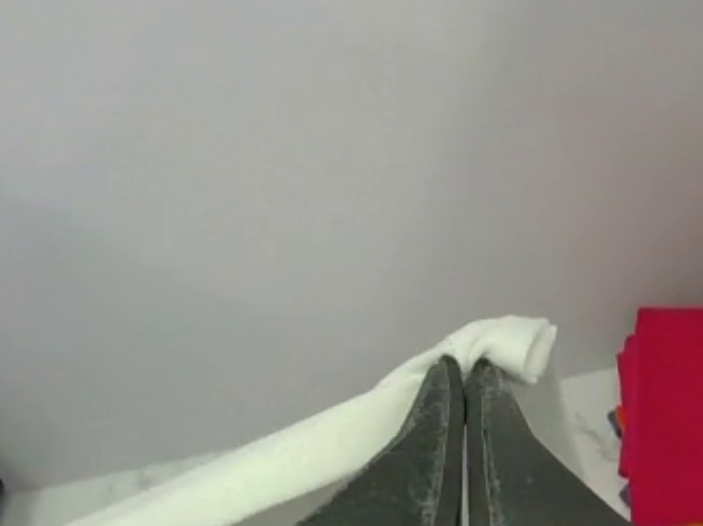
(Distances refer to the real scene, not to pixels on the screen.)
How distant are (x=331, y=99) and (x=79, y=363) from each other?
413 mm

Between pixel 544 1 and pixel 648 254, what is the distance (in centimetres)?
27.8

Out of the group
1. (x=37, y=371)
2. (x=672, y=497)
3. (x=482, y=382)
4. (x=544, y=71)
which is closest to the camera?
(x=482, y=382)

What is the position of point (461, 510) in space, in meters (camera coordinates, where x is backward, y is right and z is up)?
(-0.087, 0.012, -0.026)

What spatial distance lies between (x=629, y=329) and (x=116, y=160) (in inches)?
20.51

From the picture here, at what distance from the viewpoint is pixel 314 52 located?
0.682 metres

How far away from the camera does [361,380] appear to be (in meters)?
0.907

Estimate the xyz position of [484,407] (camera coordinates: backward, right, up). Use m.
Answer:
(-0.118, 0.019, -0.021)

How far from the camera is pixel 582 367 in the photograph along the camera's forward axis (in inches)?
34.50

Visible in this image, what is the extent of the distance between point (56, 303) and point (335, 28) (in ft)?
1.330

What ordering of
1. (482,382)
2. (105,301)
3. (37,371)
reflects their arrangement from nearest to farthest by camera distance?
(482,382) → (105,301) → (37,371)

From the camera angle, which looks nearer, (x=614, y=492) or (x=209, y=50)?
(x=209, y=50)

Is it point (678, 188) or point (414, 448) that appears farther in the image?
point (678, 188)

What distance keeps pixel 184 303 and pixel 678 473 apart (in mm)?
494

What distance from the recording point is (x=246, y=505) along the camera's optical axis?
0.667 feet

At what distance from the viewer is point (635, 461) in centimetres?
65.6

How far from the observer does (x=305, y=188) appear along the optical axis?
76.2 cm

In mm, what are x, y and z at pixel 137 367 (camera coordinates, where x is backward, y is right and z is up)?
(-914, -221, -110)

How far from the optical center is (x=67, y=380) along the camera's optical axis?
3.054ft

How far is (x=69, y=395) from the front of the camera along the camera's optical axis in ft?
3.100

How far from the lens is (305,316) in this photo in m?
0.855

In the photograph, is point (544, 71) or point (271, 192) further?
point (271, 192)

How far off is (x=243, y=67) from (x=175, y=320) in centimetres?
29.2
